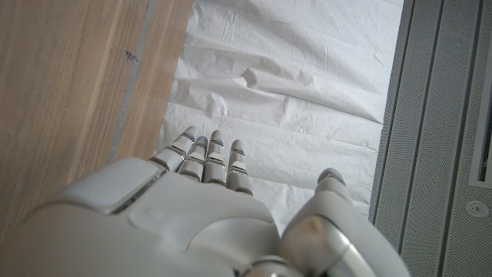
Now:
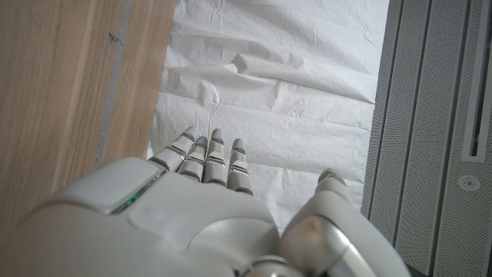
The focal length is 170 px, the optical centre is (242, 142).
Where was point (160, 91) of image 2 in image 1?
[169, 102]
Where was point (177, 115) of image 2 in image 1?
[185, 126]
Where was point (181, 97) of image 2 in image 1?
[189, 108]
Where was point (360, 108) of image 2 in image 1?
[368, 127]
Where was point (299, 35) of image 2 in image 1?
[310, 52]
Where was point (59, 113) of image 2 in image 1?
[72, 134]
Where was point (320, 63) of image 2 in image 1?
[330, 81]
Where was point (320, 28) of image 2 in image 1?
[330, 47]
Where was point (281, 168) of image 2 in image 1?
[286, 184]
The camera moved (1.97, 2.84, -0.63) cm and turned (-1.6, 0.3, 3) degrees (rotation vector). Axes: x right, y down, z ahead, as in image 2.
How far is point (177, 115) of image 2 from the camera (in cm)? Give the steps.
In image 1: (185, 126)
Lens distortion: small
With the camera's turn undone = (185, 126) rotated by (1.6, -0.3, -3) degrees = (183, 124)
Disparity in y = 124 - 115 = 9 px, too small to triangulate
Depth by eye ≈ 55.6 cm
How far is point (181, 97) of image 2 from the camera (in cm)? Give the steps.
In image 1: (189, 108)
Lens distortion: small
With the camera's turn undone = (189, 108) rotated by (1.6, -0.3, -3) degrees = (186, 106)
Disparity in y = 106 - 97 = 9 px, too small to triangulate
Depth by eye ≈ 55.9 cm
